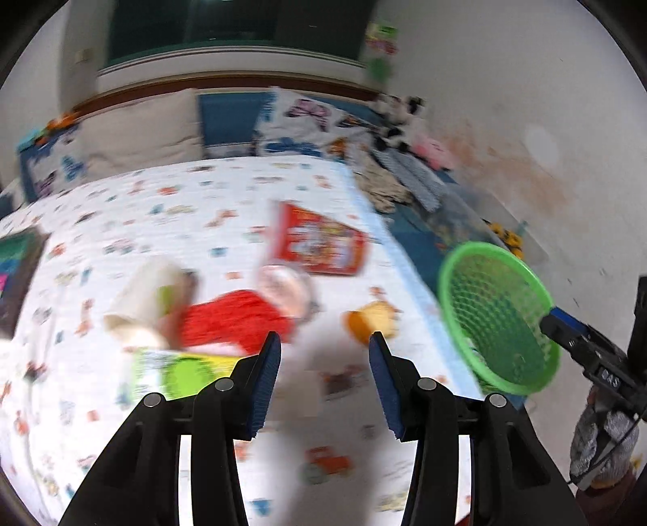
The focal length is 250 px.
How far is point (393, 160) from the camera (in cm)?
113.8
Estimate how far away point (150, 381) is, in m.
0.143
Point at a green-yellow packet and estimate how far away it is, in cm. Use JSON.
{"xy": [182, 372], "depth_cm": 15.6}
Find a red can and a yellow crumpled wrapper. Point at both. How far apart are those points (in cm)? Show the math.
Red can: pixel (319, 243), depth ≈ 25.9 cm
Yellow crumpled wrapper: pixel (372, 323), depth ≈ 25.4 cm
Gap across the image ≈ 10.0 cm
Depth gap = 25.9 − 25.4 = 0.5 cm
Distance = √(gap across the image² + depth gap²) = √(10.0² + 0.5²) = 10.0 cm
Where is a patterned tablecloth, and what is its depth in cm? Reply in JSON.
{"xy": [161, 210], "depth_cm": 32.8}
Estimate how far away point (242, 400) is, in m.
0.066
